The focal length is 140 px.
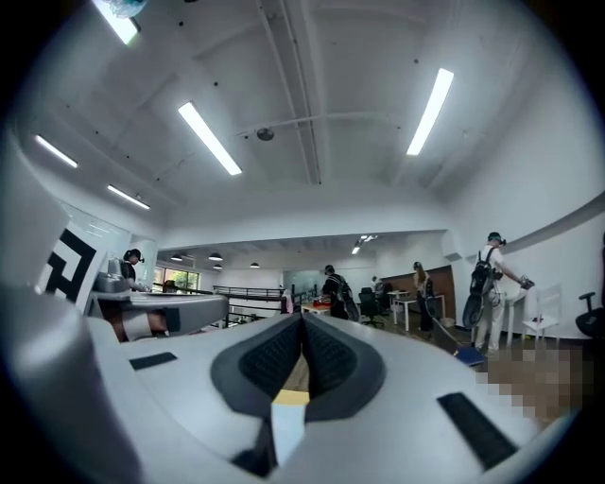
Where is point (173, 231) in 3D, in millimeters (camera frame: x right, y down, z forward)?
(-4155, -372, 3534)

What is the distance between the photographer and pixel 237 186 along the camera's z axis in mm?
3321

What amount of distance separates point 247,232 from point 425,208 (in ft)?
12.977

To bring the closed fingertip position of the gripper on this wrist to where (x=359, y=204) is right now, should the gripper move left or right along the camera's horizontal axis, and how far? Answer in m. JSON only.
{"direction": "right", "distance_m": 1.130}

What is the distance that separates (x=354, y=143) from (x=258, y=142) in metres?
1.723

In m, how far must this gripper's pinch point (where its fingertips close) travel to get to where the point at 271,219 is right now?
3.043

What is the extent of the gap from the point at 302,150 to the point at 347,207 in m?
1.400

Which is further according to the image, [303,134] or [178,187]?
[178,187]

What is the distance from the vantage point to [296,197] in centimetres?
307.3

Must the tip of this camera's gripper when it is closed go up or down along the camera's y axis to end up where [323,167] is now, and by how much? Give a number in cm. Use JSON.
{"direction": "up", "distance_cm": 157.1}

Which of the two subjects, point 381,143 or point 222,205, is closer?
point 381,143

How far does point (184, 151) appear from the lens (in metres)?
2.086

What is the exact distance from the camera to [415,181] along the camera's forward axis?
2.712 meters

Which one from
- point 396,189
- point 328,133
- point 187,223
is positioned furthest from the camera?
point 187,223

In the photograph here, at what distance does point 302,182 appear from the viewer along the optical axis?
10.333 feet

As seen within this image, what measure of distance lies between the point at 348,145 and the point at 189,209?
462.4 cm

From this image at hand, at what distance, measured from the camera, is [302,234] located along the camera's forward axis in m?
2.787

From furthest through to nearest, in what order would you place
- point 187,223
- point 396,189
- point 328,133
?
1. point 187,223
2. point 396,189
3. point 328,133

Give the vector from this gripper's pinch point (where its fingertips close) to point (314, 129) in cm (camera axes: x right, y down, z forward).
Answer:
(15.1, -182.2, 177.2)

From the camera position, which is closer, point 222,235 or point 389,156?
point 389,156

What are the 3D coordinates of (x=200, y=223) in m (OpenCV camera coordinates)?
(-2.847, -0.529, 3.360)

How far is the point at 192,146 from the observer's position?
79.72 inches

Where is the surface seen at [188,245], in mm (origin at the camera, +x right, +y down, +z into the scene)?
(-3157, 66, 3223)

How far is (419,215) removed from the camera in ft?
8.077

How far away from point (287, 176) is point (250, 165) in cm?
85.5

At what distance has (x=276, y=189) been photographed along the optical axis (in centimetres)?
322.3

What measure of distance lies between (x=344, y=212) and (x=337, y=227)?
0.362 metres
